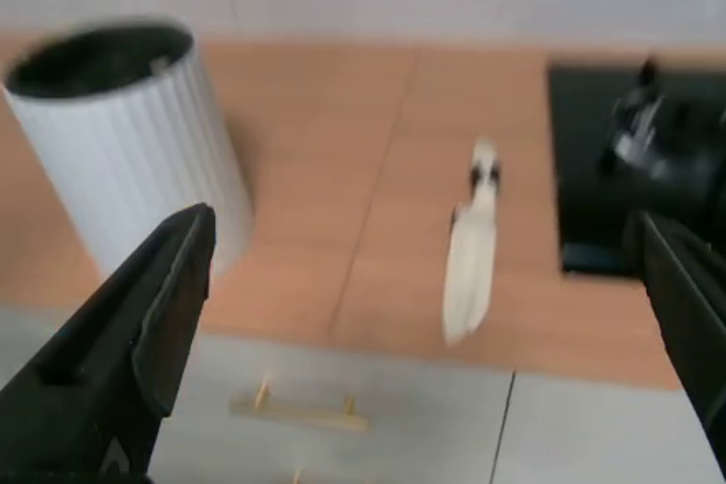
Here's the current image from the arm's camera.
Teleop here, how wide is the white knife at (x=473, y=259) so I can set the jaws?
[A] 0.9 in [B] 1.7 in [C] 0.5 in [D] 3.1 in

B

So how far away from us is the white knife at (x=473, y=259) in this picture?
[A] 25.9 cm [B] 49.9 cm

B

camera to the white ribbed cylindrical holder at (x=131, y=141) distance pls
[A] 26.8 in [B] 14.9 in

B

